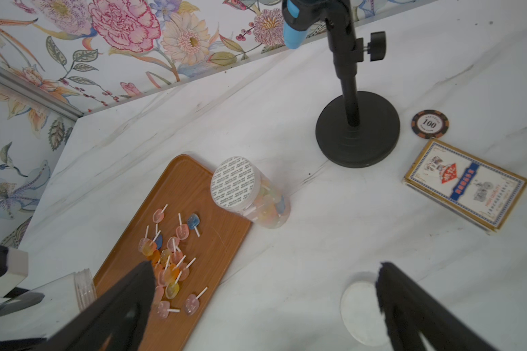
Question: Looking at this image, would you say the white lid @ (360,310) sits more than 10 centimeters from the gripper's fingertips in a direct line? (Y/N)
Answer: Y

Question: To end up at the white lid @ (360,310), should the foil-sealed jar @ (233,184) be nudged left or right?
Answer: right

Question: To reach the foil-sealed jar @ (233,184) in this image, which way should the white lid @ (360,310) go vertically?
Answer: up

